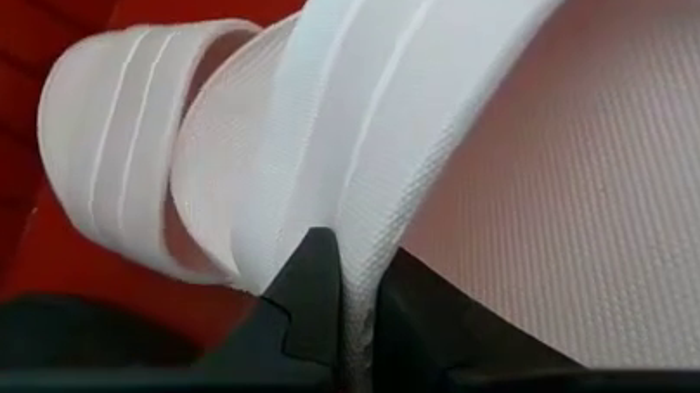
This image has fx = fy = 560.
Query: Where along the depth axis is pixel (153, 386), counting from the camera? Tell me briefly.
Result: Pixel (153, 386) sits 1.4 in from the camera.
Query: In this picture, how far from the camera is pixel (569, 32)? Tell me briefly.
Result: Pixel (569, 32) lies at roughly 5.5 in from the camera.
Query: distance camera pixel (555, 269)
Tell me briefly.
Result: The distance from the camera to pixel (555, 269) is 5.9 in.
Query: closer to camera: pixel (94, 175) or pixel (345, 314)? Tell me briefly.
Result: From the camera's viewpoint, the closer of pixel (94, 175) and pixel (345, 314) is pixel (345, 314).
Query: How far into the scene is pixel (311, 341), counting from the camera? Tell me briefly.
Result: The camera is separated from pixel (311, 341) by 2.5 in.
